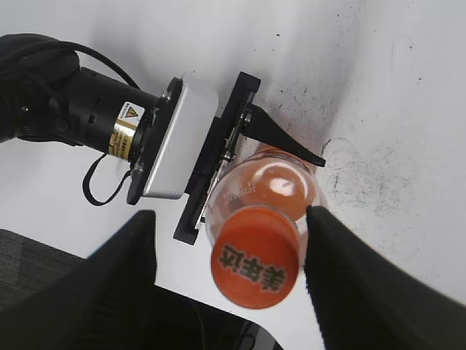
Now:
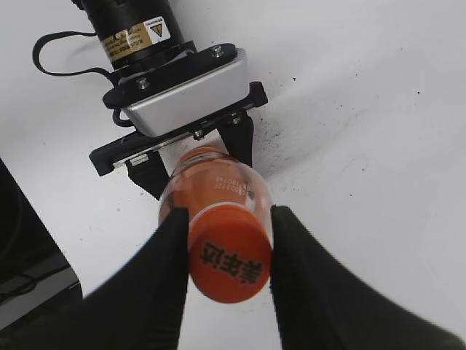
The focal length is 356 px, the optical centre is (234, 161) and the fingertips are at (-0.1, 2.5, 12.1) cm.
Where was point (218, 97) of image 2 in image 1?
[198, 125]
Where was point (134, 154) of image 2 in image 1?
[202, 208]
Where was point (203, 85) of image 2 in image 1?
[177, 129]
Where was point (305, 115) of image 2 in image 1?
[315, 53]
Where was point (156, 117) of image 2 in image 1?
[166, 182]
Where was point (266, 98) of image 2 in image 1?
[256, 78]
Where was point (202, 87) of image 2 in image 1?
[177, 131]
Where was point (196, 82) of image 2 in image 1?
[170, 132]
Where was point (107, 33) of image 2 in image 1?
[107, 146]
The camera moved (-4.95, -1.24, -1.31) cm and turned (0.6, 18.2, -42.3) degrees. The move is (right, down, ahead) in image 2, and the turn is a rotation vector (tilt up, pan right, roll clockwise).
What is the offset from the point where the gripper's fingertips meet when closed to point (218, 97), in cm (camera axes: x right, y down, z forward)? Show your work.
In image 1: (198, 125)
Lens distortion: small
With the camera's turn undone = (198, 125) rotated by (-0.6, -18.2, 42.3) degrees = (123, 68)
Parallax in x = 123 - 218 = -95 px
Pixels from centre = 123 - 234 = -111 px
Depth = (focal length * move right - pixels from centre * move ahead) / parallax = (356 * (-4.95) - (-111) * (-1.31)) / (-95) = (-1762.2 - 145.41) / (-95) = -1907.61 / (-95) = 20.1 cm
Right of the camera = (x - centre x) * depth / focal length = (218 - 234) * 20.1 / 356 = -0.9 cm
Down from the camera = (y - centre y) * depth / focal length = (97 - 161) * 20.1 / 356 = -3.6 cm
Offset = (right, down, depth) - fingertips = (-0.9, -3.6, 20.1) - (-0.1, 2.5, 12.1) = (-0.8, -6.1, 8.0) cm
Would the fingertips close on that exact spot? no
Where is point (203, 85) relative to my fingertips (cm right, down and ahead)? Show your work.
In image 1: (177, 129)
Lens distortion: small
With the camera's turn undone = (177, 129) rotated by (-0.6, -18.2, 42.3) degrees = (102, 55)
Parallax in x = 102 - 203 = -101 px
Pixels from centre = 102 - 234 = -132 px
Depth = (focal length * move right - pixels from centre * move ahead) / parallax = (356 * (-4.95) - (-132) * (-1.31)) / (-101) = (-1762.2 - 172.92) / (-101) = -1935.12 / (-101) = 19.2 cm
Right of the camera = (x - centre x) * depth / focal length = (203 - 234) * 19.2 / 356 = -1.7 cm
Down from the camera = (y - centre y) * depth / focal length = (85 - 161) * 19.2 / 356 = -4.1 cm
Offset = (right, down, depth) - fingertips = (-1.7, -4.1, 19.2) - (-0.1, 2.5, 12.1) = (-1.6, -6.6, 7.1) cm
Would the fingertips close on that exact spot? no
